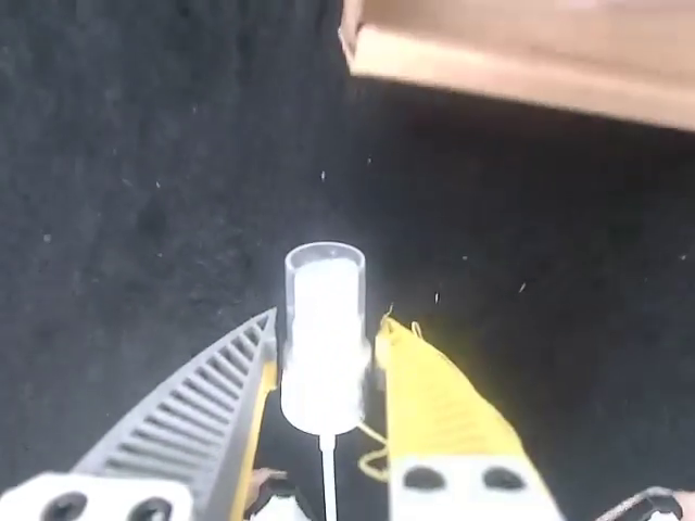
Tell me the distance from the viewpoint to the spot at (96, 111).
0.144m
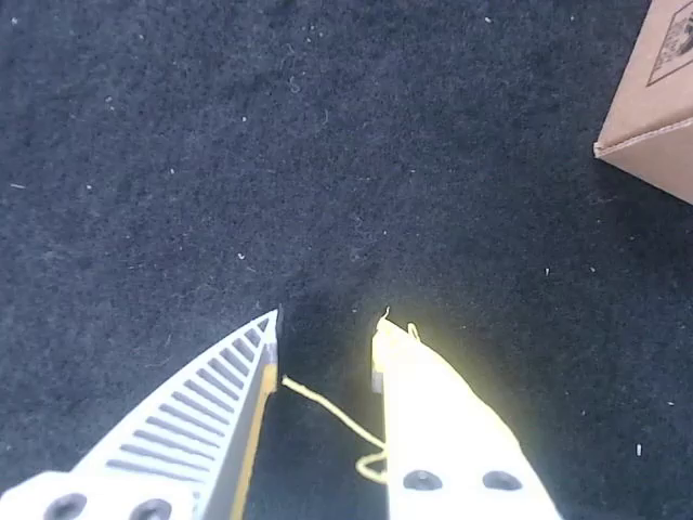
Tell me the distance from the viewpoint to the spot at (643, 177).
0.145m
